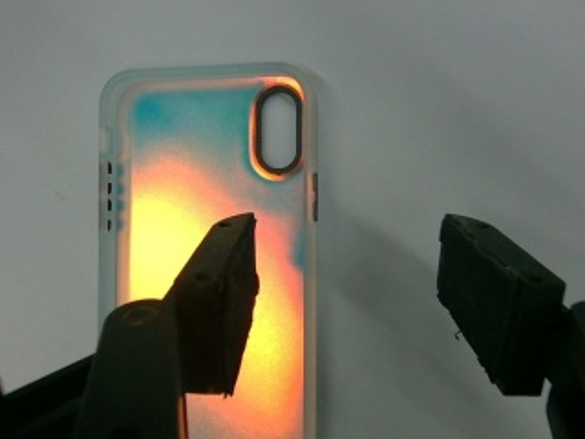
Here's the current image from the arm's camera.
Judging from the image, how far is the spot at x=412, y=353 from the spot at x=532, y=99 (cm)? Answer: 9.3 cm
Need depth of the spot at x=512, y=324 from the camera. Answer in cm. Answer: 6.6 cm
the spot at x=481, y=205 further than 8 cm from cam Answer: yes
how far away is the spot at x=329, y=295 from the camera in this shot
Answer in cm. Answer: 13.5 cm
